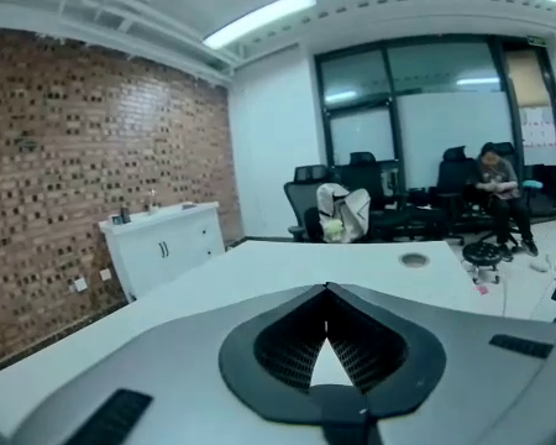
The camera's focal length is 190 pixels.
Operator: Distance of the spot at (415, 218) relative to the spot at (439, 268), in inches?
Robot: 63.6 inches
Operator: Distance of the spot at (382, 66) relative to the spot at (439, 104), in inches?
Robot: 32.8 inches
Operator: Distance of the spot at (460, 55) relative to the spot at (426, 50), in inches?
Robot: 17.1 inches
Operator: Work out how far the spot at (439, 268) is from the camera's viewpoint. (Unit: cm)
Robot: 26.7 centimetres
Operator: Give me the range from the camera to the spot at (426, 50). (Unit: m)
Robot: 1.167 metres
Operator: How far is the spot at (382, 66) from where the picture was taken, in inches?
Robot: 59.3 inches
